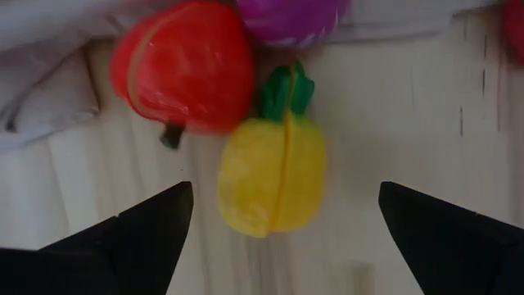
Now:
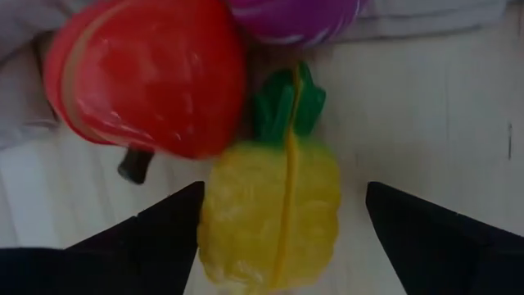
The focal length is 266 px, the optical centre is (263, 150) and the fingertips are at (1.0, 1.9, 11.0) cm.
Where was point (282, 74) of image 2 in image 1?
[281, 69]
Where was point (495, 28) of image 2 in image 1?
[445, 34]
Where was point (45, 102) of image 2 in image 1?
[93, 93]
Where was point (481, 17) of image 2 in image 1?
[433, 26]
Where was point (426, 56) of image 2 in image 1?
[394, 55]
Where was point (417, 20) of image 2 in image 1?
[386, 28]
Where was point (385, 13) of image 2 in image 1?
[361, 22]
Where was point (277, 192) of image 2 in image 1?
[276, 156]
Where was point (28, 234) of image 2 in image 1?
[72, 201]
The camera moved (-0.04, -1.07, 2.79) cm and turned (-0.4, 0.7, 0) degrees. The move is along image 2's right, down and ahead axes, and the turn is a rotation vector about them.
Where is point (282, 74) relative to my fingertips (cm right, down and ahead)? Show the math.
In image 1: (281, 69)
Lens distortion: small
Corrected for the turn = (281, 69) rotated by (0.4, -0.7, 0) degrees = (278, 67)
Parallax in y = 67 - 74 = -7 px, too small to triangulate
Depth by eye ≈ 9.1 cm
Right of the camera = (x - centre x) × depth / focal length = (282 - 263) × 9.1 / 266 = 0.7 cm
Down from the camera = (y - centre y) × depth / focal length = (74 - 150) × 9.1 / 266 = -2.6 cm
Offset = (right, down, depth) - fingertips = (0.7, -2.6, 9.1) - (1.0, 1.9, 11.0) = (-0.3, -4.5, -1.9) cm
If I closed now, would that point be between the fingertips? no
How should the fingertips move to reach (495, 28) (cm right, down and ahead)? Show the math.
In image 1: (445, 34)
Lens distortion: small
Corrected for the turn = (445, 34) rotated by (0.4, -0.7, 0) degrees = (441, 33)
Parallax in x = 441 - 495 = -54 px
Pixels from centre = 441 - 263 = 178 px
Depth = (focal length × move right - pixels from centre × move ahead) / parallax = (266 × (-0.04) - 178 × 2.79) / (-54) = (-10.64 - 496.62) / (-54) = -507.26 / (-54) = 9.4 cm
Right of the camera = (x - centre x) × depth / focal length = (495 - 263) × 9.4 / 266 = 8.2 cm
Down from the camera = (y - centre y) × depth / focal length = (28 - 150) × 9.4 / 266 = -4.3 cm
Offset = (right, down, depth) - fingertips = (8.2, -4.3, 9.4) - (1.0, 1.9, 11.0) = (7.2, -6.2, -1.6) cm
If I closed now, would that point be between the fingertips? no
